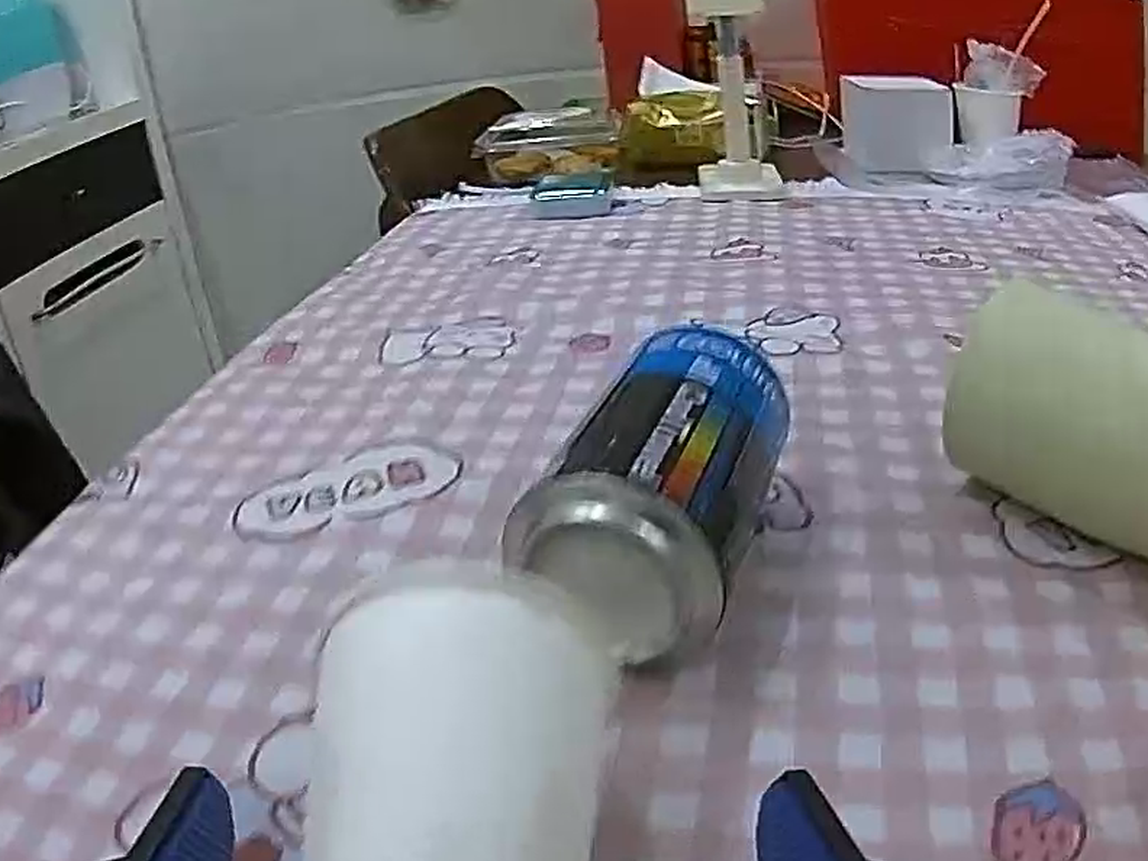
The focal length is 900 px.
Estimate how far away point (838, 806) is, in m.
0.207
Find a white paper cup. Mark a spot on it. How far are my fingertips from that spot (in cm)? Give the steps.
Where the fingertips would meet: at (497, 801), depth ≈ 12.9 cm
White paper cup: at (466, 684), depth ≈ 17.3 cm
Forward = object depth - fingertip depth = 17.3 - 12.9 = 4.4 cm
Right of the fingertips ≈ -0.6 cm
Down from the fingertips ≈ -1.1 cm
Total distance = √(forward² + right² + down²) = √(4.4² + (-0.6)² + (-1.1)²) = 4.6 cm
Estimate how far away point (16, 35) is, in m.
1.145
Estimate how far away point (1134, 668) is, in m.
0.218
